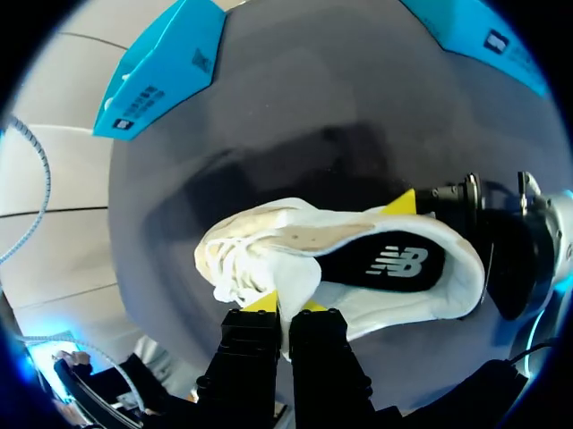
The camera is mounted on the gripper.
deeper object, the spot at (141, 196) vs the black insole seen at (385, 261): spot at (141, 196)
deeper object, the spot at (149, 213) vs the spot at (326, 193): spot at (149, 213)
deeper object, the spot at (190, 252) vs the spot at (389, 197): spot at (190, 252)
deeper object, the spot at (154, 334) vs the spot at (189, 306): spot at (154, 334)
